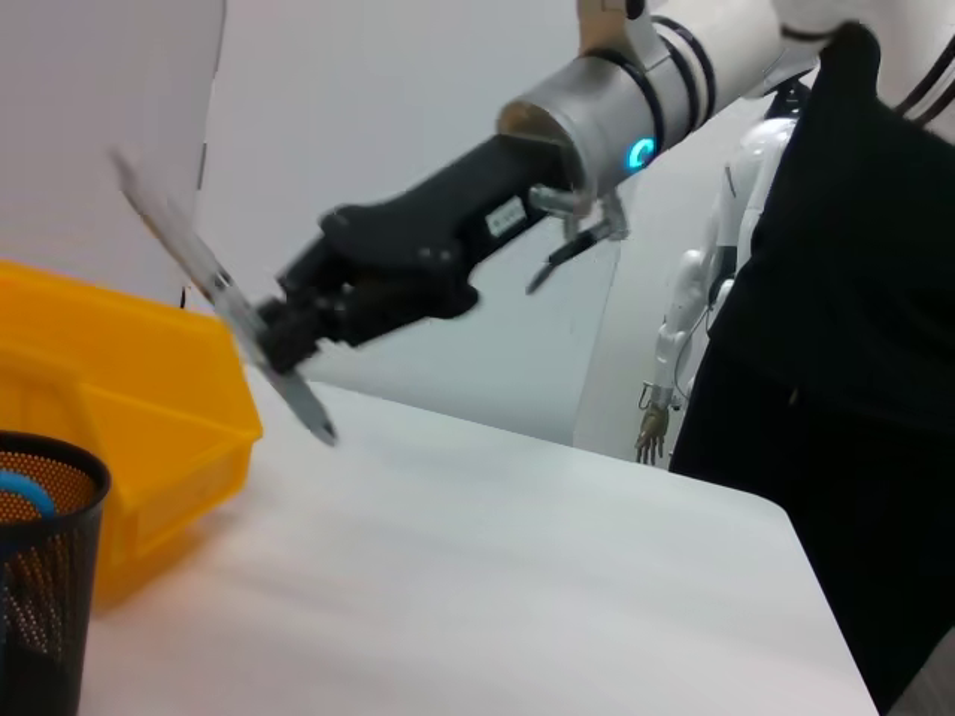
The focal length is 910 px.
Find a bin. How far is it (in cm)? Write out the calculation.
Position in the image: (142, 409)
Edges: (58, 274), (200, 539)
Span in the image = √((200 - 58)² + (539 - 274)²) = 301 px
True span ≈ 17.8 cm
Distance from the camera = focal length × true span / span in the image = 910 × 17.8 / 301 = 53.8 cm
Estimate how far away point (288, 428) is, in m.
0.72
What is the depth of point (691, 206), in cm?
232.7
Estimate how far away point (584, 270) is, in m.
0.83
